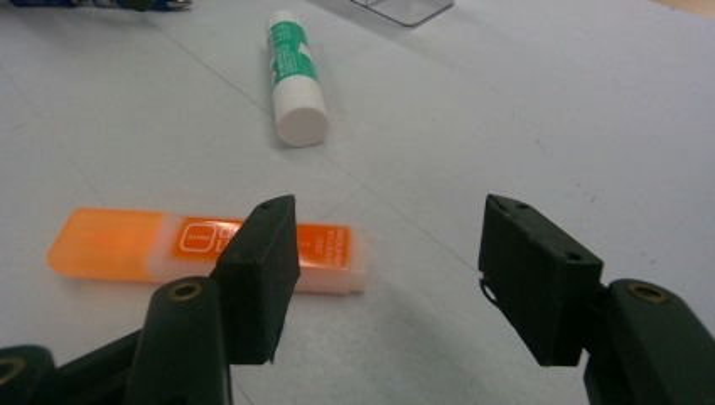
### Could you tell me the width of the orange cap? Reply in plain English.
3.6 centimetres wide.

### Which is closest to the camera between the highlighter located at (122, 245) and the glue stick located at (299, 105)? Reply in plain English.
The highlighter is closer.

